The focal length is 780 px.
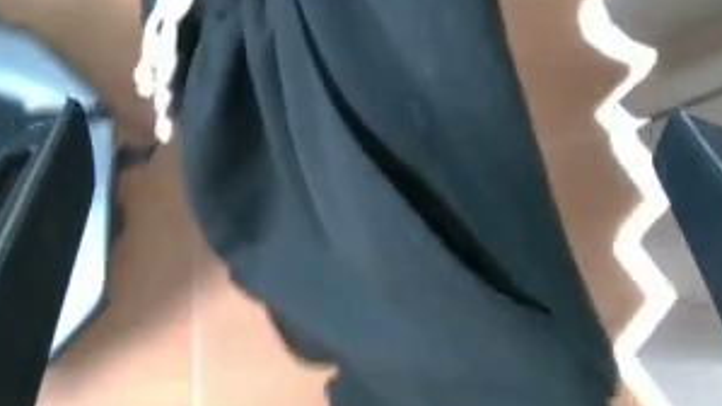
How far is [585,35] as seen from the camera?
1331 mm

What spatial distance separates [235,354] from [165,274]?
162 millimetres

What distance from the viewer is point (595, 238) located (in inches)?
51.23

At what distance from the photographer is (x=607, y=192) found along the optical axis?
51.56 inches

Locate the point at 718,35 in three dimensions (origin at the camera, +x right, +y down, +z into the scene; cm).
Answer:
(54.4, -25.6, 119.8)

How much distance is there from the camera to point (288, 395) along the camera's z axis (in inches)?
47.17

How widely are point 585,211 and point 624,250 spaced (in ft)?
0.296

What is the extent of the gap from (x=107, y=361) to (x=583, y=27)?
946 millimetres

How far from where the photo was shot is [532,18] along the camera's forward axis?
1.318 metres

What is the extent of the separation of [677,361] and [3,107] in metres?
1.090

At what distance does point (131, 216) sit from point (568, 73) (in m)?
0.753

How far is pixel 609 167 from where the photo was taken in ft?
4.315

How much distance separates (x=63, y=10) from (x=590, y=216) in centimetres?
90.7

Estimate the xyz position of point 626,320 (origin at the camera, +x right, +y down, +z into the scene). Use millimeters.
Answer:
(434, 191, 1301)

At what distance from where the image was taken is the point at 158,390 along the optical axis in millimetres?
1166

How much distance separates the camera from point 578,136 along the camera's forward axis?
1311 mm

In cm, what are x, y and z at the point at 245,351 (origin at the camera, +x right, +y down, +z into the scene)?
(-17.8, 22.8, 119.4)

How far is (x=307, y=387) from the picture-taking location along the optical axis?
3.966 feet
